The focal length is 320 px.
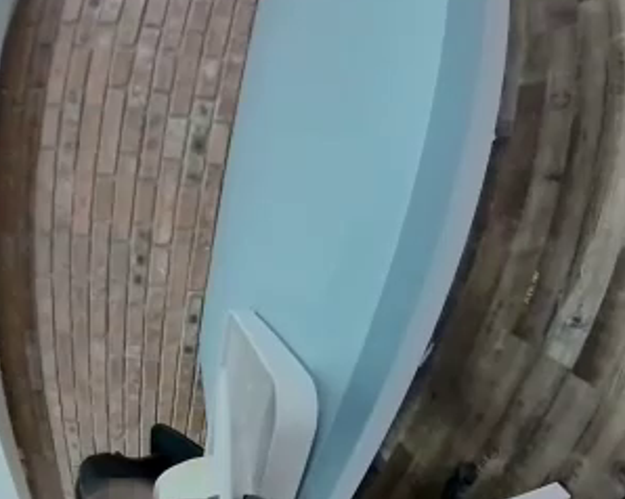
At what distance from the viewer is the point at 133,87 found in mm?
766

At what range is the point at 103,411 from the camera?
84.2 centimetres

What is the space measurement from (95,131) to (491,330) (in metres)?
1.238

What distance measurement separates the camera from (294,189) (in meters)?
0.324

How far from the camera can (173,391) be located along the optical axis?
0.924 metres

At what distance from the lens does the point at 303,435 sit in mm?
166

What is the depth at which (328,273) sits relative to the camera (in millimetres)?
226

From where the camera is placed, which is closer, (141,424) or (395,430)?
(141,424)

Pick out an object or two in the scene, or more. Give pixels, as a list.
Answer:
- plate (221, 430)

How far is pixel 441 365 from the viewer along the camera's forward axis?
0.998m

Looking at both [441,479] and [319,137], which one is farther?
[441,479]

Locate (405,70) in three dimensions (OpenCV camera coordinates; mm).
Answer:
(55, -104, 184)

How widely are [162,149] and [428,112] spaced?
32.53 inches

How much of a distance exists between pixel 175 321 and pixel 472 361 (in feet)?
3.048

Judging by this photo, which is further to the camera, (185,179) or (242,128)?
(185,179)

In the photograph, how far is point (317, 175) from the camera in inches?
10.86

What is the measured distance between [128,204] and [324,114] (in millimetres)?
729

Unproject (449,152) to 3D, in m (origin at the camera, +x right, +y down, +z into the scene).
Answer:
(0.071, -0.052, 0.167)
